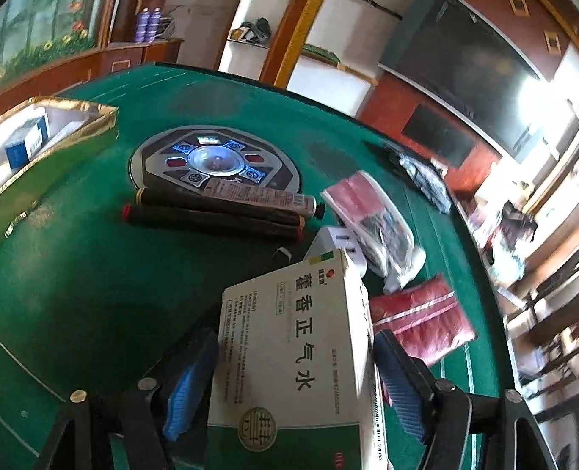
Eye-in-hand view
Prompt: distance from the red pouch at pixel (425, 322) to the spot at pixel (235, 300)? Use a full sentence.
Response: The direct distance between the red pouch at pixel (425, 322) and the spot at pixel (235, 300) works out to 14.9 centimetres.

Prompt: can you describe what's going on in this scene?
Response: a gripper with dark fingers is reaching over a green table, with a pale packet standing upright between its fingers. behind the packet are some dark cylindrical items, a round device with blue buttons, a few small packets and a white object. there's also an open box at the left edge, and shelves and other clutter in the background.

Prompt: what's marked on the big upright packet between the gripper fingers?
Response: dark chinese characters and a round emblem

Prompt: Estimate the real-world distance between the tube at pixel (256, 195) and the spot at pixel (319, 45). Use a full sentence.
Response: In the real scene, the tube at pixel (256, 195) and the spot at pixel (319, 45) are separated by 148.6 centimetres, point to point.

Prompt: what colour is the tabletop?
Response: dark green

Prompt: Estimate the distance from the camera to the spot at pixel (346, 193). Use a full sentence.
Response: The camera sees the spot at pixel (346, 193) at a depth of 16.5 centimetres.

